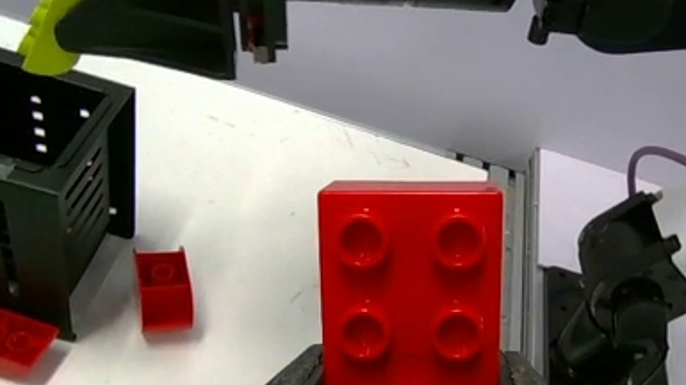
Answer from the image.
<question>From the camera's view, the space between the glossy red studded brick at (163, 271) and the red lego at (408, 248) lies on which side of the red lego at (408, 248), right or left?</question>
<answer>Left.</answer>
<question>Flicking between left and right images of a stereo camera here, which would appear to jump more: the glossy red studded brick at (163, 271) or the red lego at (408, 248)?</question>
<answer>The red lego.</answer>
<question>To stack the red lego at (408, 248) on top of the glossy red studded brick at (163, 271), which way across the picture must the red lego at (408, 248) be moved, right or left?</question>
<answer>Left.</answer>
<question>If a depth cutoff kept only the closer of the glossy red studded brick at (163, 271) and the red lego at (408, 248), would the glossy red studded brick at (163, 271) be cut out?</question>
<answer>Yes.</answer>
